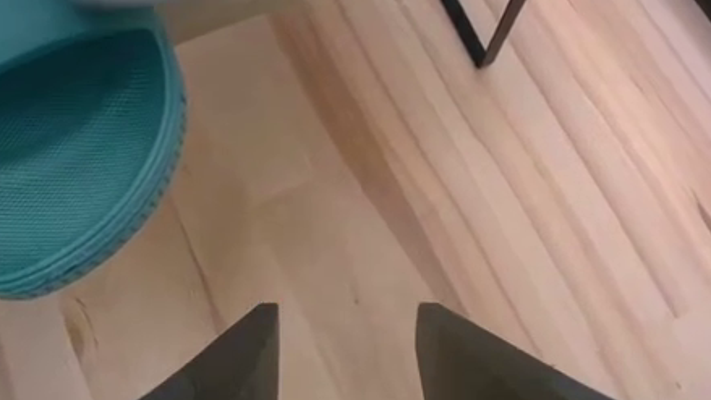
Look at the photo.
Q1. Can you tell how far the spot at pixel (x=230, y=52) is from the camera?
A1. About 365 millimeters

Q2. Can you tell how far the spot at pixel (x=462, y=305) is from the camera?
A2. About 327 millimeters

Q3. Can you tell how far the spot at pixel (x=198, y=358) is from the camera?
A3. About 74 millimeters

